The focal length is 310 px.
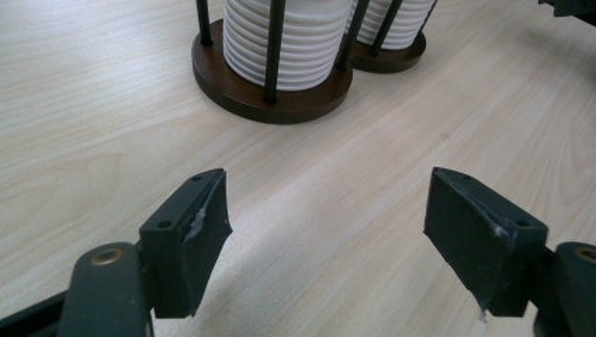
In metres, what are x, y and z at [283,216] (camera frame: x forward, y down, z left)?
(0.146, 0.023, 0.007)

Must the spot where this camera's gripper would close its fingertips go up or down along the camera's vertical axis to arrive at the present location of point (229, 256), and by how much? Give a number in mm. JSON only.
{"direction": "down", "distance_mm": 30}

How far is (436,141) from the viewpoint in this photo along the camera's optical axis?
20.3cm

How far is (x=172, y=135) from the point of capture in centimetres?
16.1

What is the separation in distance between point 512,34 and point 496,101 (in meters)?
0.156

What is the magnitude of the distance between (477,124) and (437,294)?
0.466ft

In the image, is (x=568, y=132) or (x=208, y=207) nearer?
(x=208, y=207)

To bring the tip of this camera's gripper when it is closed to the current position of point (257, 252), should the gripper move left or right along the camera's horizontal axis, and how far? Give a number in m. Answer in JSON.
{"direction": "left", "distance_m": 0.027}

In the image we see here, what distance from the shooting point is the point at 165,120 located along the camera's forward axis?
0.166 meters

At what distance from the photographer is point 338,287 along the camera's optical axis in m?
0.131

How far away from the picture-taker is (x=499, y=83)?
0.269 meters

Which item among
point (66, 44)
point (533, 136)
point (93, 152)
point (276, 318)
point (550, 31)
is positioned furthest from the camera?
point (550, 31)

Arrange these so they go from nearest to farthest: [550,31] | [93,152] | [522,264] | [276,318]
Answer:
1. [522,264]
2. [276,318]
3. [93,152]
4. [550,31]

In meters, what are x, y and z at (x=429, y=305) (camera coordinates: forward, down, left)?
(0.135, 0.061, -0.058)

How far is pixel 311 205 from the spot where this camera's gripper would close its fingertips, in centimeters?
4.1

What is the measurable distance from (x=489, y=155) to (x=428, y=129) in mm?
45

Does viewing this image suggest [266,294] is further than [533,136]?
No

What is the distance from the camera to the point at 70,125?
0.499 ft

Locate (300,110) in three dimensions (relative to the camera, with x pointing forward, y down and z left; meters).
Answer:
(0.179, -0.034, -0.001)

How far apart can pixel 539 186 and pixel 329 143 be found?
0.142m

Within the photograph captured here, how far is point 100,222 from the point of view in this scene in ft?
0.415

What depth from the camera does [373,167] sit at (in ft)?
0.579

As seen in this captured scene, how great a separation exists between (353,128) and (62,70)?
0.571 feet

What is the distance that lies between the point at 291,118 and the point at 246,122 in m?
0.026

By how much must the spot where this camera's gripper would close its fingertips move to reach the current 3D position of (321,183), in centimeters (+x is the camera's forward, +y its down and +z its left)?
(4.9, 0.0, -0.3)

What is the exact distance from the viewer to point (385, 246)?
0.148m

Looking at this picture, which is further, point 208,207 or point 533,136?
point 533,136
